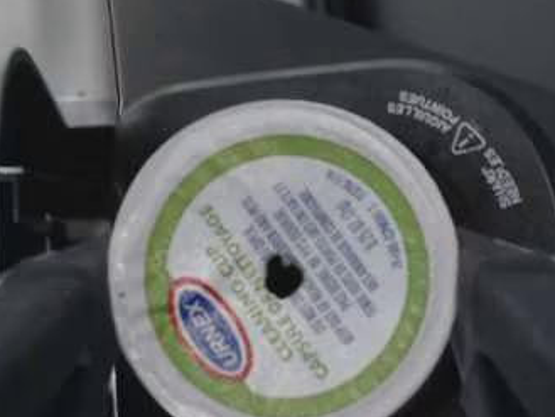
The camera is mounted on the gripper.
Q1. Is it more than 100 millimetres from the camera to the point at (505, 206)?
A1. Yes

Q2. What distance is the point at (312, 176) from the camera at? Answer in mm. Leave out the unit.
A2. 117

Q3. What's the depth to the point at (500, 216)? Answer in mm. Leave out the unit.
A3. 185

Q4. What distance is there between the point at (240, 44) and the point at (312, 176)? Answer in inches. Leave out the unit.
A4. 7.0

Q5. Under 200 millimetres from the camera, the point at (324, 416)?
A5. Yes

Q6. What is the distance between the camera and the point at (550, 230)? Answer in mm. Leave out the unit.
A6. 182

